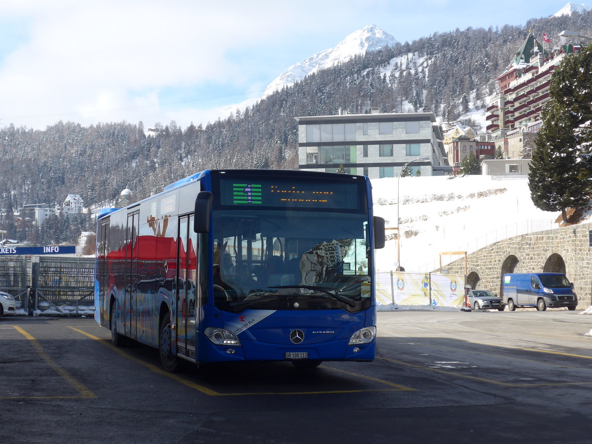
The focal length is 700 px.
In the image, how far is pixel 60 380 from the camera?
389 inches

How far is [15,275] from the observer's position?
27438 mm

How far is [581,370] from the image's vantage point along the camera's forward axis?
37.2ft

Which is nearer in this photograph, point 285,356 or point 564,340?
point 285,356

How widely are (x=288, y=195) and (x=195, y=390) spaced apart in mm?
2871

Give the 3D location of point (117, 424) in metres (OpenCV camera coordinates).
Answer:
(-1.77, 2.00, 6.95)

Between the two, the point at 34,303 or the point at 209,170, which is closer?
the point at 209,170

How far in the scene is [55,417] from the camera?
7234mm

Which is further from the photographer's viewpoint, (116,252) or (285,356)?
(116,252)

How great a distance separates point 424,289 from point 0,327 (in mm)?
26681

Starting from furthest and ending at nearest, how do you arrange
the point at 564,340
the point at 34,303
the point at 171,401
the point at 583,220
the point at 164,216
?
the point at 583,220 → the point at 34,303 → the point at 564,340 → the point at 164,216 → the point at 171,401

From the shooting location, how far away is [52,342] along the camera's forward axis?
51.8 ft

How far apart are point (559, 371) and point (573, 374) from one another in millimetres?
368

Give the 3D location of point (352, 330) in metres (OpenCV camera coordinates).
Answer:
(0.77, 1.46, 9.42)

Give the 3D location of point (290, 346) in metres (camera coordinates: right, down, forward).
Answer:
(-0.07, 1.61, 9.11)

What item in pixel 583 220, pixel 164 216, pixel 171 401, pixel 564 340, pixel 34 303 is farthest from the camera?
pixel 583 220

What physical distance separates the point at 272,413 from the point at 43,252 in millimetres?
24417

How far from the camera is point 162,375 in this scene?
1055 cm

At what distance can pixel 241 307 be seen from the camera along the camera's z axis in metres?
9.04

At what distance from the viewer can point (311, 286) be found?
30.3ft

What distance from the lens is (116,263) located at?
15.0 metres

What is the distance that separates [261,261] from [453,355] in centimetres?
640

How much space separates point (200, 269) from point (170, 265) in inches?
60.6
